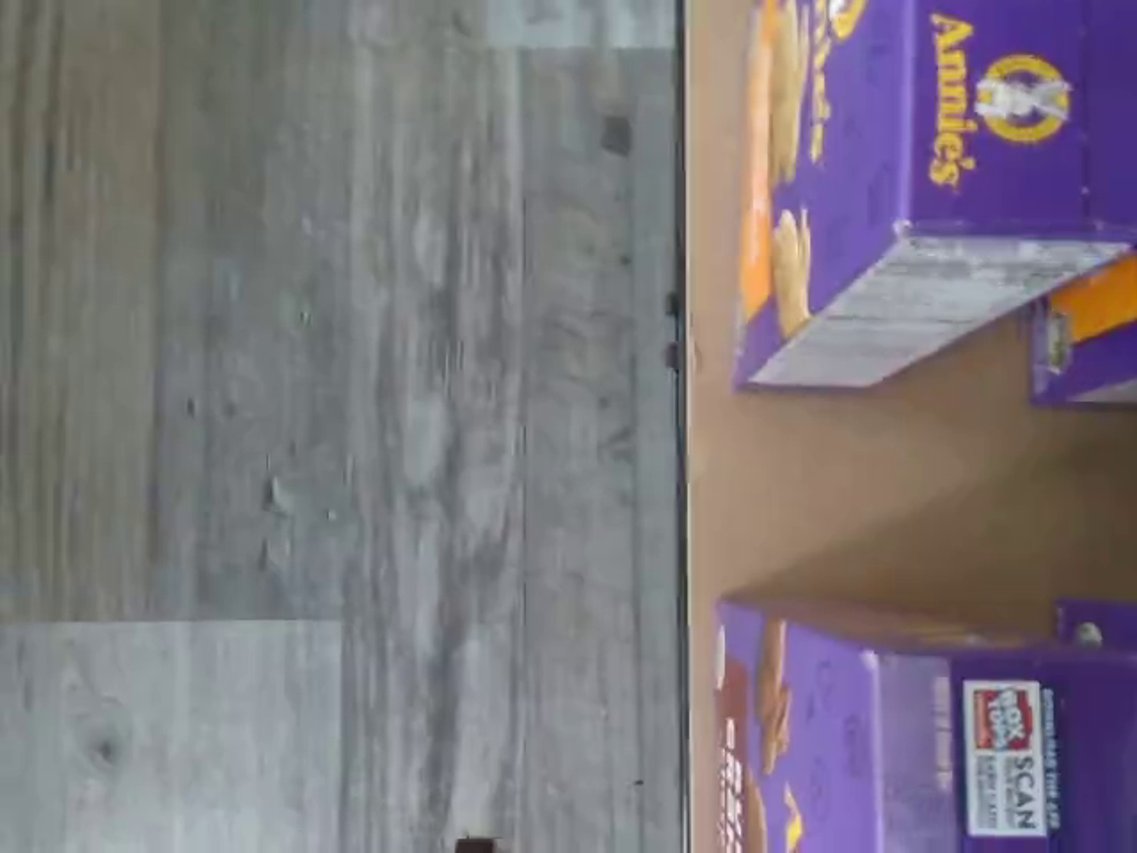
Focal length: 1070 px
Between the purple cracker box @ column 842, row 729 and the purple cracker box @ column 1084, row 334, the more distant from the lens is the purple cracker box @ column 1084, row 334.
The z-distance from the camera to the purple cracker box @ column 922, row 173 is 19 centimetres.
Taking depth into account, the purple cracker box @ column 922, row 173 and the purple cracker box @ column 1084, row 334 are 18 centimetres apart.
